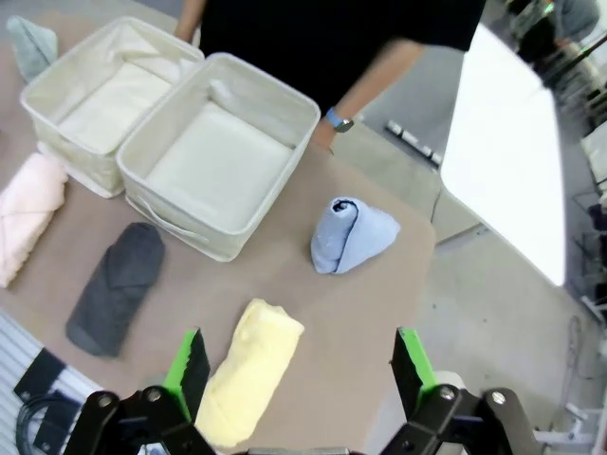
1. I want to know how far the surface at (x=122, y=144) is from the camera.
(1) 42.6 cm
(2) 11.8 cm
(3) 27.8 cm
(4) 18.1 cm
1
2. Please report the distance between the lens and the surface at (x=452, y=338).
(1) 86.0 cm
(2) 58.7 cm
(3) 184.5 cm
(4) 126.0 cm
3
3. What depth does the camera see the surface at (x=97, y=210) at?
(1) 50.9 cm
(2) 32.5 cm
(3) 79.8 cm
1
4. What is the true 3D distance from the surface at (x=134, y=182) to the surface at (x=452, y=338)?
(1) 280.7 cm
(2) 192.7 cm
2
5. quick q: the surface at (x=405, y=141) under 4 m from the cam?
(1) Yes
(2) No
1
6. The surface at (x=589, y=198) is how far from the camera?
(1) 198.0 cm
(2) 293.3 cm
2
